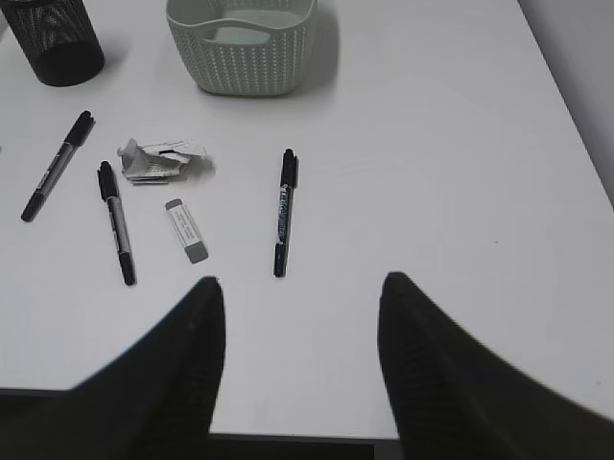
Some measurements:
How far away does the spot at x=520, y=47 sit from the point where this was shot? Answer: 22.5 inches
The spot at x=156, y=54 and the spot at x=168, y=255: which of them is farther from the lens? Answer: The spot at x=156, y=54
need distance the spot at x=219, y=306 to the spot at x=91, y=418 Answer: 1.8 inches
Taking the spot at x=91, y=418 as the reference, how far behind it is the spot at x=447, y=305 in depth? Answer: 11.8 inches
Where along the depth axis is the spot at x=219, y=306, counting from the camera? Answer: 4.3 inches
